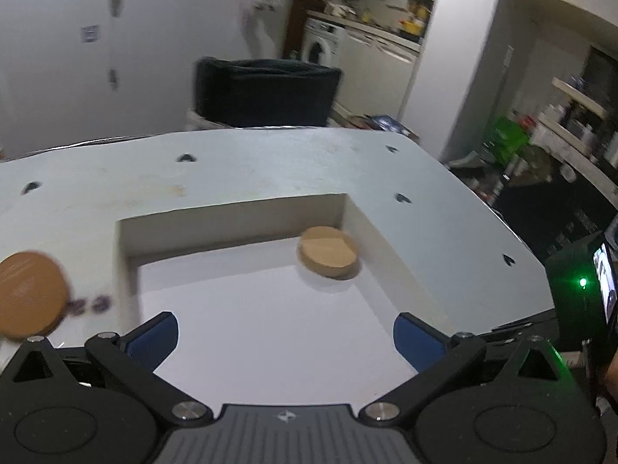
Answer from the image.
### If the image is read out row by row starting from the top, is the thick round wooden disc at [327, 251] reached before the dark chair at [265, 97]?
No.

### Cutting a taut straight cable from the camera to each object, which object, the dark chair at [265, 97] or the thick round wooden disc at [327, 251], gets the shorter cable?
The thick round wooden disc.

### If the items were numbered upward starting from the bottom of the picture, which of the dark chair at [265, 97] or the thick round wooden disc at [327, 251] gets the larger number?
The dark chair.

